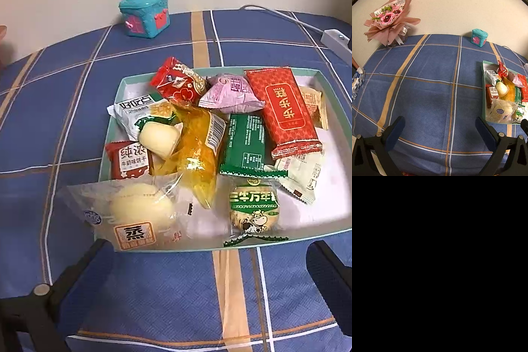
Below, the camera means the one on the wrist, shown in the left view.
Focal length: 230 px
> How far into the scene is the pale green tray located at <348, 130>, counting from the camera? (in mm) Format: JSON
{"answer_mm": 220}
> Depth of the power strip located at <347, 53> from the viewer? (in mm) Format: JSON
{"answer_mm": 294}
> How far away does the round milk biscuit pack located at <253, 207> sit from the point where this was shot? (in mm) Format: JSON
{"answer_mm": 202}
